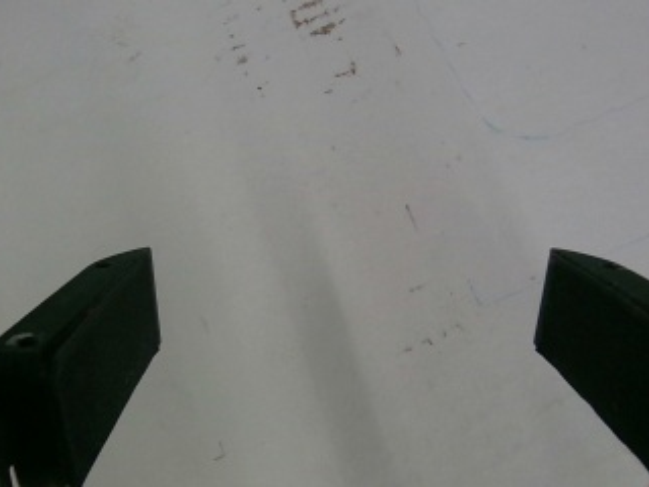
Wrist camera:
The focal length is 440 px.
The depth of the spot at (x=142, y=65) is 27 centimetres.
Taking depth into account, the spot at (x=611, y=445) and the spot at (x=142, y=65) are 33 centimetres apart.
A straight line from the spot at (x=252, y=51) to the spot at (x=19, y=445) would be 26 centimetres long.
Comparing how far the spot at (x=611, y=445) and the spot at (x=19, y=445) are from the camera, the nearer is the spot at (x=19, y=445).
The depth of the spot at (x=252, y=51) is 27 centimetres.
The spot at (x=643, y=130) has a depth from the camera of 26 centimetres.
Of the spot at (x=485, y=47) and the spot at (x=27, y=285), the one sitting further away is the spot at (x=485, y=47).
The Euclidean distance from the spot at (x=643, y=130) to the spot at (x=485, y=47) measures 10 centimetres.
